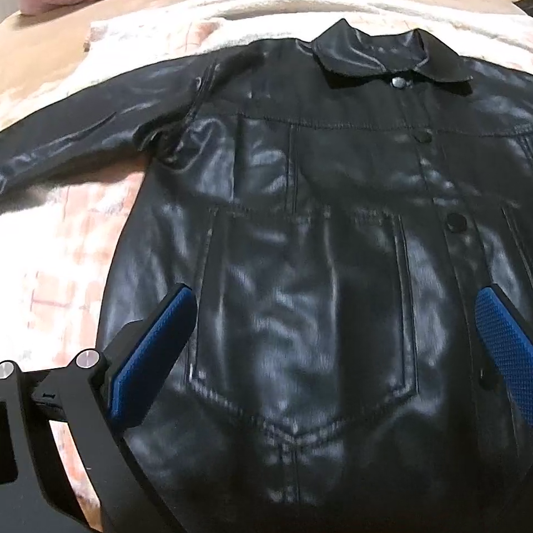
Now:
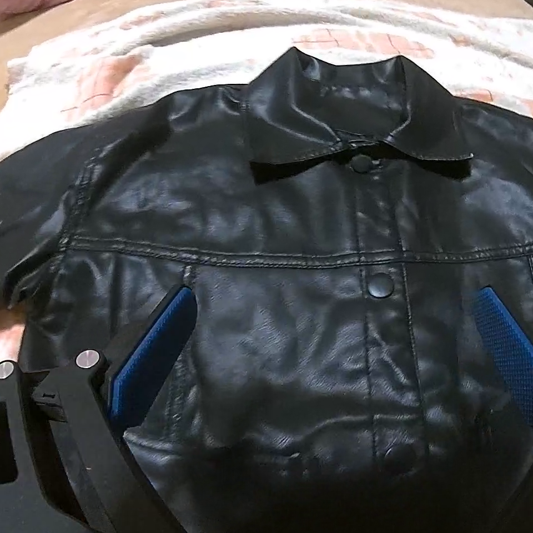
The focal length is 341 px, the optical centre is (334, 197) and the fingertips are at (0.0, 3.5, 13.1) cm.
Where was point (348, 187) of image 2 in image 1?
[393, 93]
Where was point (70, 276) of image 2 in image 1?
[198, 131]
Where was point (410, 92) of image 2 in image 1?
[426, 47]
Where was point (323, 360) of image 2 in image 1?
[392, 173]
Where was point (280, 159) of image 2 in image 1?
[348, 73]
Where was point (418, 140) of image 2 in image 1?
[435, 71]
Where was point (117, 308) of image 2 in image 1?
[240, 150]
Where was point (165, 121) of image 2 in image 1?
[259, 53]
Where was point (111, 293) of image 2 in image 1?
[235, 140]
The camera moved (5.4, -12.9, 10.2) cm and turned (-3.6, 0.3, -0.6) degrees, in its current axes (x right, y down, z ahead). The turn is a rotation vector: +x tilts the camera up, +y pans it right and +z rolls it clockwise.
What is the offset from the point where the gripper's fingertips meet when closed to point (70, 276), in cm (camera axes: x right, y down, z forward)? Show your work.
In image 1: (198, 131)
Lens distortion: too large to triangulate
Estimated depth ≈ 17.0 cm
Right of the camera ≈ -17.4 cm
Down from the camera ≈ 5.3 cm
Offset = (right, down, depth) − fingertips = (-17.4, 5.3, 17.0) − (0.0, 3.5, 13.1) = (-17.4, 1.8, 3.9) cm
Between the fingers? no
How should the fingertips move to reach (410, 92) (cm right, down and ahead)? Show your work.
In image 1: (426, 47)
Lens distortion: too large to triangulate
Estimated depth ≈ 29.0 cm
Right of the camera ≈ 6.8 cm
Down from the camera ≈ -9.4 cm
Offset = (right, down, depth) − fingertips = (6.8, -9.4, 29.0) − (0.0, 3.5, 13.1) = (6.8, -12.9, 15.9) cm
Between the fingers? no
